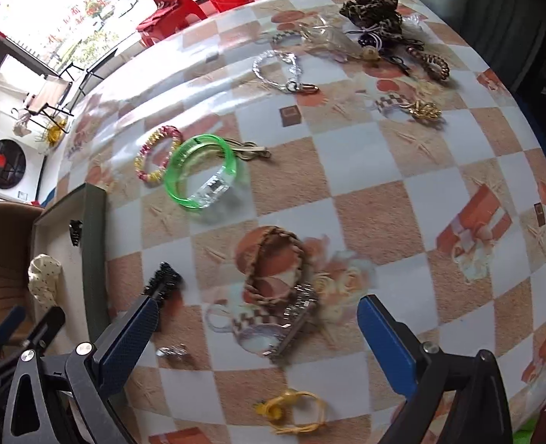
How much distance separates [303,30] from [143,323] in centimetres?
32.6

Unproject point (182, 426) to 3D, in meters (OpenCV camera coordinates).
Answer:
(-0.092, 0.217, 0.167)

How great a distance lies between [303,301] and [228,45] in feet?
1.139

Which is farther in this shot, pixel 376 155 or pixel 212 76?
pixel 212 76

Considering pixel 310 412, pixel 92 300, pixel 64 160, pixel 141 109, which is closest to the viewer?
pixel 310 412

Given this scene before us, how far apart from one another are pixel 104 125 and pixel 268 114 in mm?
302

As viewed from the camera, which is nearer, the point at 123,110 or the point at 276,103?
the point at 276,103

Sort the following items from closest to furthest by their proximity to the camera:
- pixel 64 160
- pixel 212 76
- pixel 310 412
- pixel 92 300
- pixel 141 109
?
pixel 310 412 < pixel 92 300 < pixel 212 76 < pixel 141 109 < pixel 64 160

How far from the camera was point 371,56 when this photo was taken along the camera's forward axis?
21.0 centimetres

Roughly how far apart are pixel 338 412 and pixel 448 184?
220 millimetres

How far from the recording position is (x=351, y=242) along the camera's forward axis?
0.181 metres

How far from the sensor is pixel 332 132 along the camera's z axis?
0.680 ft

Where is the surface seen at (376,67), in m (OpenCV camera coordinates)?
(0.123, -0.180, 0.214)

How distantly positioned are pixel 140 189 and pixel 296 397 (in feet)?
0.893

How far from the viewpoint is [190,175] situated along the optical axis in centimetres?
23.2

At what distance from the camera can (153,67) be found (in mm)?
307

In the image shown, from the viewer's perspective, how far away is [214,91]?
0.257 metres

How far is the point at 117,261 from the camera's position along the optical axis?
0.763 feet

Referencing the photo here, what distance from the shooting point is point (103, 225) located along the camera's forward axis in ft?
0.819

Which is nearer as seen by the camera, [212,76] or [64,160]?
[212,76]

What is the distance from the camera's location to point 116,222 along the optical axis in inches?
9.72

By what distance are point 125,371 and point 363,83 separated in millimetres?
300

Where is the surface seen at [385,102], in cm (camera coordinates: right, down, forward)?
(11.7, -12.3, 20.2)
